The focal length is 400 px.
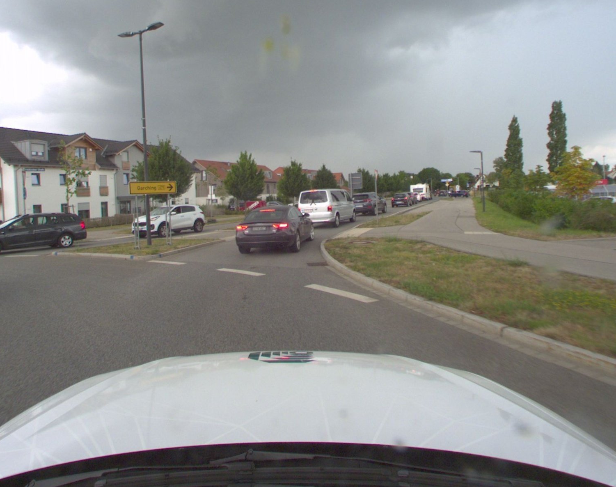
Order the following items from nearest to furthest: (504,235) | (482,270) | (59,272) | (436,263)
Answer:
(482,270) → (436,263) → (59,272) → (504,235)

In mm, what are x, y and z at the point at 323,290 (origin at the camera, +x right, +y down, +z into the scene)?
(226, 765, 6877)

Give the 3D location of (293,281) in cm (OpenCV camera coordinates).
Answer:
(-32, 70, 772)

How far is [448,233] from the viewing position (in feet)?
48.0

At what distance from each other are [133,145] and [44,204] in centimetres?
1286

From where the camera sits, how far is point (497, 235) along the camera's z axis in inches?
541

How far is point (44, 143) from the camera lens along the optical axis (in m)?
34.7

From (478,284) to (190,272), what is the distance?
19.5ft

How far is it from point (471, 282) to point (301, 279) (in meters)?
2.97

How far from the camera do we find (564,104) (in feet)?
248

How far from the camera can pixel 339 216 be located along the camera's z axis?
20532 millimetres

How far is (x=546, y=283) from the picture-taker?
6469 mm

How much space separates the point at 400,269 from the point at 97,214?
132 ft

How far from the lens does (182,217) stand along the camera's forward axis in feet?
68.6

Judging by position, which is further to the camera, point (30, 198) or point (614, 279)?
point (30, 198)

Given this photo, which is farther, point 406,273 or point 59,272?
point 59,272

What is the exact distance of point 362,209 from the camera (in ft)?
92.1

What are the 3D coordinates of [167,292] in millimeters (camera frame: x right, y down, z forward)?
(-2463, 833, 6844)

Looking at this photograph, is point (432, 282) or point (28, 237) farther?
point (28, 237)

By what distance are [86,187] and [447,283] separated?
41859 millimetres

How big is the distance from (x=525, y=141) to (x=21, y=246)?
85.5 metres

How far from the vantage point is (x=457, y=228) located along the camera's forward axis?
1674 centimetres

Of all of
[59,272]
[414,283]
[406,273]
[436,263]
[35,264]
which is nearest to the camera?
[414,283]
